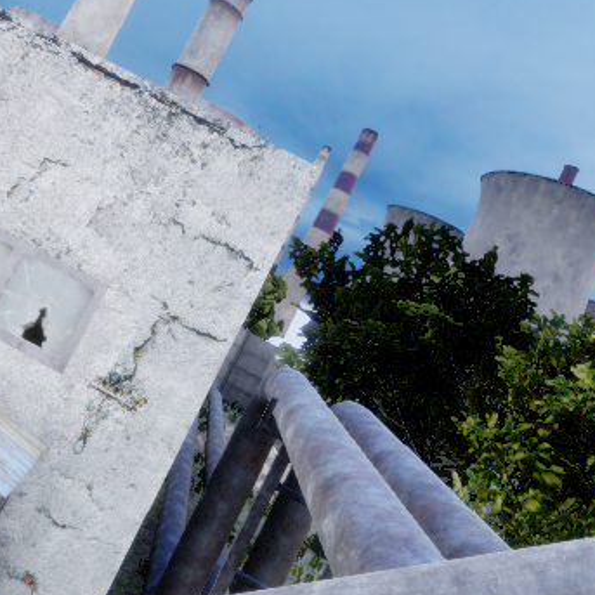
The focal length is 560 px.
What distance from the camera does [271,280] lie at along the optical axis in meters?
39.9

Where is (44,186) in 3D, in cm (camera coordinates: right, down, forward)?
(-353, -153, 715)

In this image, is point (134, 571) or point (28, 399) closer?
point (28, 399)

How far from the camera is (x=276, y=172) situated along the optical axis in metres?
7.62

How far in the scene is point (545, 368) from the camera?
11.0 m

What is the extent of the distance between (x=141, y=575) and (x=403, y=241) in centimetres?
1115

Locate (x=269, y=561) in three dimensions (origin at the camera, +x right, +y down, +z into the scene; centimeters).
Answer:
(-48, 350, 839)

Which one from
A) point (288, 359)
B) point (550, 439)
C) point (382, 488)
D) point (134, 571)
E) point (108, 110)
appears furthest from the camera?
point (288, 359)

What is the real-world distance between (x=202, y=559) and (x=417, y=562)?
5.99 m

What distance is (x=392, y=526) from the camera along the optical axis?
3405 millimetres

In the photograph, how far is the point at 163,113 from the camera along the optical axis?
7.33 metres

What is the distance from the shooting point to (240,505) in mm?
8356

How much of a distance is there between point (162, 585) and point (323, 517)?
18.1ft

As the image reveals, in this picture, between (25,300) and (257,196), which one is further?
(25,300)

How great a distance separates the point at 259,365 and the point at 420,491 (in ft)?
81.6

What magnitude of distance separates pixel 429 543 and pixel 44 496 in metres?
5.90

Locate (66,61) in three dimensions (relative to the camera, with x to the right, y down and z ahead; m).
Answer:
(-3.28, -3.34, 7.06)

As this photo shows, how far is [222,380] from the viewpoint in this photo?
29696 millimetres

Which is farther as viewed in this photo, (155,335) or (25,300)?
(25,300)

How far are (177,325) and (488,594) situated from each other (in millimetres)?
5793

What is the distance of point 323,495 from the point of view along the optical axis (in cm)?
408

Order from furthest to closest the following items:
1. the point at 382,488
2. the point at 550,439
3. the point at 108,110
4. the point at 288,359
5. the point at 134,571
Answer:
the point at 288,359
the point at 134,571
the point at 550,439
the point at 108,110
the point at 382,488

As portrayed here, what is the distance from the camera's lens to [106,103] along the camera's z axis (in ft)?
23.6
